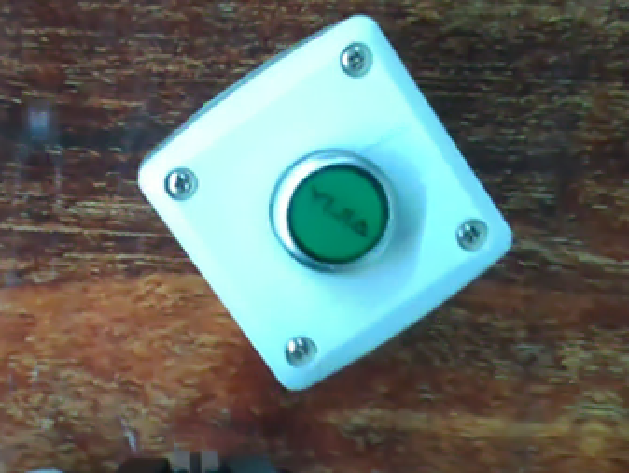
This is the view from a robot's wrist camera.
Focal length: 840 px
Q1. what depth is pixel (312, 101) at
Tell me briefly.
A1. Approximately 20.5 cm.

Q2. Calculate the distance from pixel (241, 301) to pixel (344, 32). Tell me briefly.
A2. The distance is about 7.0 cm.

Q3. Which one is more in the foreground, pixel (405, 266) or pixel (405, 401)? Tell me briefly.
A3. Pixel (405, 266) sits closer.

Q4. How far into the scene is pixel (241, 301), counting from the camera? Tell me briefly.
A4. Maybe 20.9 cm.

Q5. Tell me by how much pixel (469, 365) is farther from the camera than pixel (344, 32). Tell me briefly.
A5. 9.7 cm farther.

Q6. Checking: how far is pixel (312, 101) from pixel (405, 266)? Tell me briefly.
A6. Best guess: 4.7 cm.

